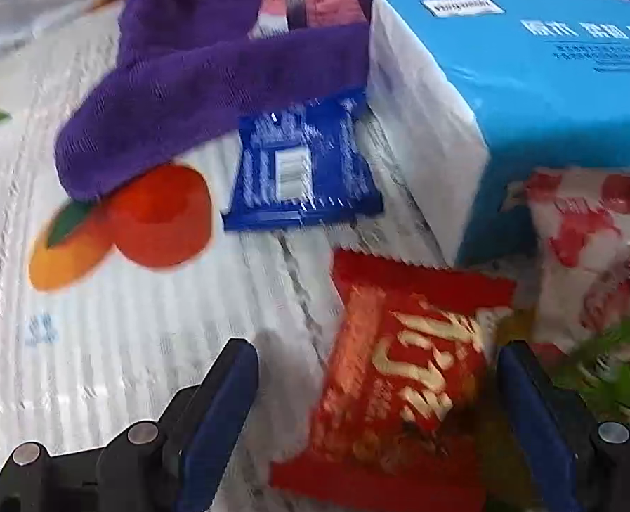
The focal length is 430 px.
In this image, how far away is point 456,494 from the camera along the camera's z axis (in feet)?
0.300

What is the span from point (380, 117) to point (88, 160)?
12.0cm

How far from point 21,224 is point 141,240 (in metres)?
0.067

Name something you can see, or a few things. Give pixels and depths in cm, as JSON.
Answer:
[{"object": "strawberry-print packet", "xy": [603, 254], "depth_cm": 10.1}, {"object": "purple towel", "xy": [203, 50], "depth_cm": 14.9}, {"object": "blue packet", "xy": [301, 169], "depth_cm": 14.5}, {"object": "red snack packet", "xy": [407, 394], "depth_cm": 9.6}, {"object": "blue tissue pack", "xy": [561, 92], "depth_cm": 9.9}]

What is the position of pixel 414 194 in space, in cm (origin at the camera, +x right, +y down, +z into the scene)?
(3.5, -2.2, 15.1)

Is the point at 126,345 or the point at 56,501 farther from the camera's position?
the point at 126,345

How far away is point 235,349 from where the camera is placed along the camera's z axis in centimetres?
11.1

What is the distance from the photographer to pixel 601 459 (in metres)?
0.061

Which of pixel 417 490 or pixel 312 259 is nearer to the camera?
pixel 417 490

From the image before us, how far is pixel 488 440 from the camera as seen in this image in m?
0.103

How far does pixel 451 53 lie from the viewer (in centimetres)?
10.8

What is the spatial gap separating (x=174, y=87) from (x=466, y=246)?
121 mm

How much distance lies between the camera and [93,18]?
25.1cm

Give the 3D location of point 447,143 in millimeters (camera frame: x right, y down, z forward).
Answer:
(36, -31, 112)

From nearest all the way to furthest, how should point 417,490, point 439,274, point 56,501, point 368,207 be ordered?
point 56,501 < point 417,490 < point 439,274 < point 368,207

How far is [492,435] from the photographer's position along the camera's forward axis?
10.4 centimetres

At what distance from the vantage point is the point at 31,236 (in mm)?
155

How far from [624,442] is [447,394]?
0.144ft
